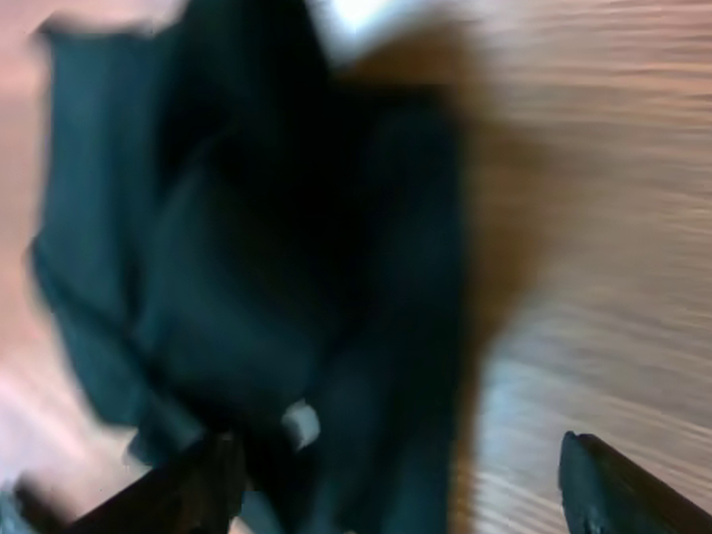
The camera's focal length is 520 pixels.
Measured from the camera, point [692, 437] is 13.9 centimetres away.
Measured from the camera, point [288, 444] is 19.6 centimetres away.
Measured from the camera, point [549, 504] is 17.2 centimetres away.
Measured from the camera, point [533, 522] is 17.8 centimetres away.
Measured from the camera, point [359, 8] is 17.7 centimetres away.
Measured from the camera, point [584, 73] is 13.7 centimetres away.
